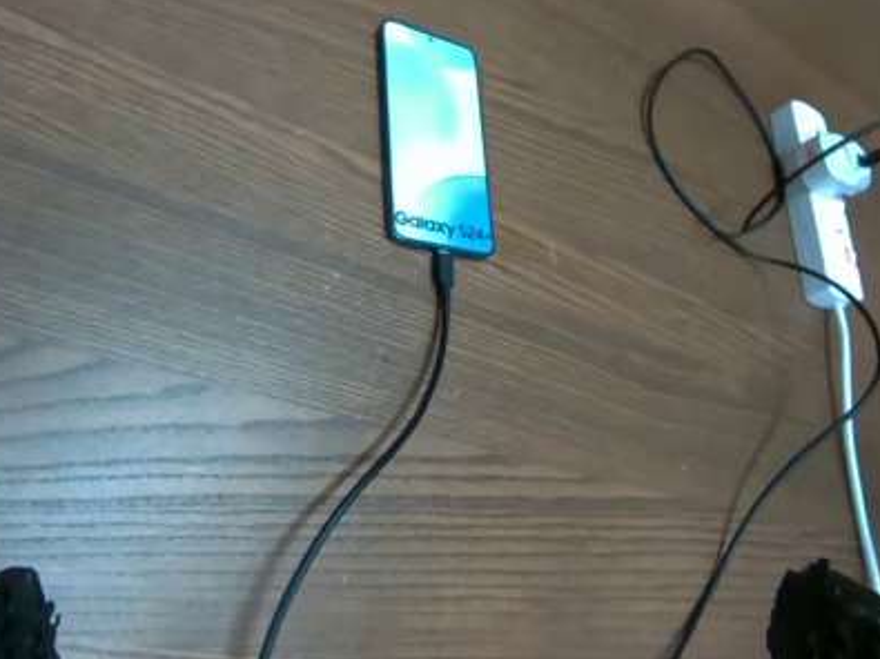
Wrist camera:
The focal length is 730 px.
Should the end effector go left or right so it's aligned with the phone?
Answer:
right
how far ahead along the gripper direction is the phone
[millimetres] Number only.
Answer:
382
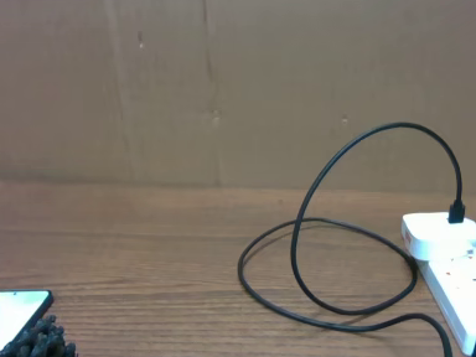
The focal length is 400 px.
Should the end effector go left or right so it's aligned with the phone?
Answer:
left
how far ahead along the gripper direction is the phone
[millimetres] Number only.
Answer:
221
